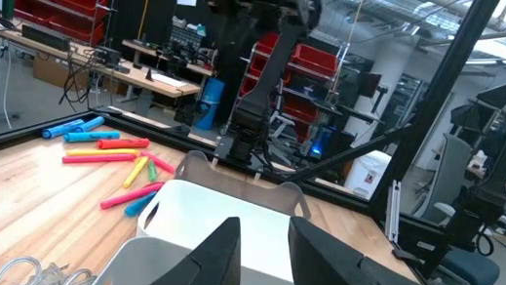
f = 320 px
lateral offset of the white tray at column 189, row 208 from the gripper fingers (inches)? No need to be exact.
3 in to the left, approximately.
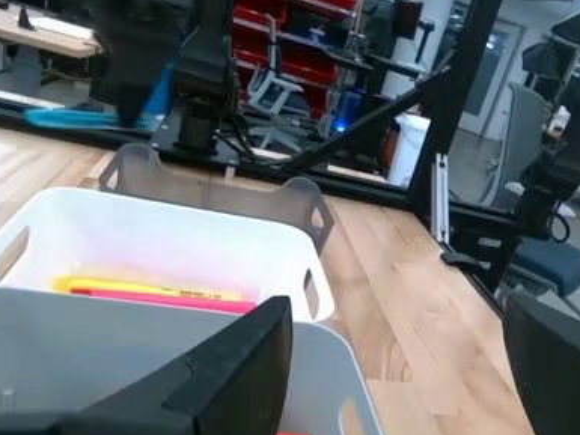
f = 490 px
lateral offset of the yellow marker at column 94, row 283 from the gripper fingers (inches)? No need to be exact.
8 in to the left, approximately.
